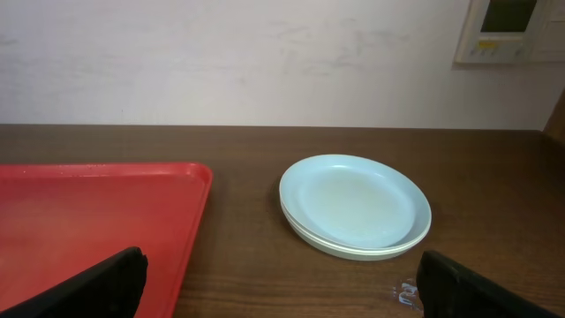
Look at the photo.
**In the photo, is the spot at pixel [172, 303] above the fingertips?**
No.

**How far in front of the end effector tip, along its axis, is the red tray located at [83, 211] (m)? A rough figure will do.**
Close to 0.24 metres.

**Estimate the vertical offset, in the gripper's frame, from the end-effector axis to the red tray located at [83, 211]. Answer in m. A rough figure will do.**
Go 0.15 metres down.

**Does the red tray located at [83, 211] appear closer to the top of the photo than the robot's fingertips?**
Yes.

